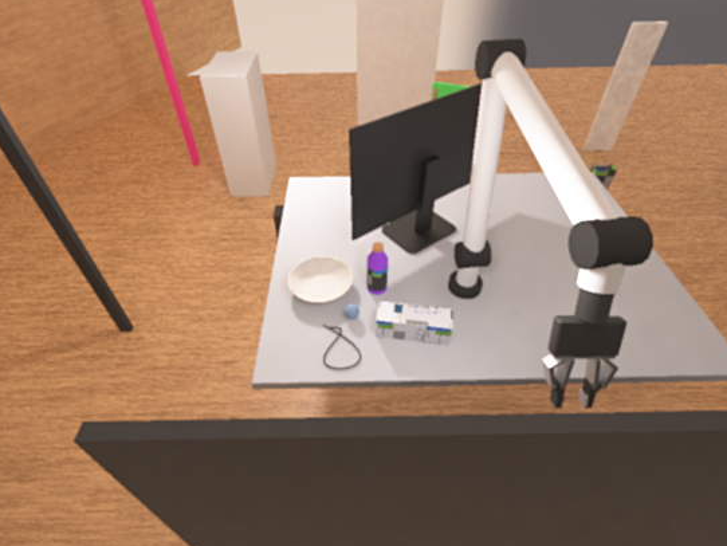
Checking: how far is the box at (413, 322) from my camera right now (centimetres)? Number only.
107
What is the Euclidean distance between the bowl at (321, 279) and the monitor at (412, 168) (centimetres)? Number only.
43
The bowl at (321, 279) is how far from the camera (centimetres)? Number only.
127
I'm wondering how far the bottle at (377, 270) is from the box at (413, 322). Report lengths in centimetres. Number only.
19
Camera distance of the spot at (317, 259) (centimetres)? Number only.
129
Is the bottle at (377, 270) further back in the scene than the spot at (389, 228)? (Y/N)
N
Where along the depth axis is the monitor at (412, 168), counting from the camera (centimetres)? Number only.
123
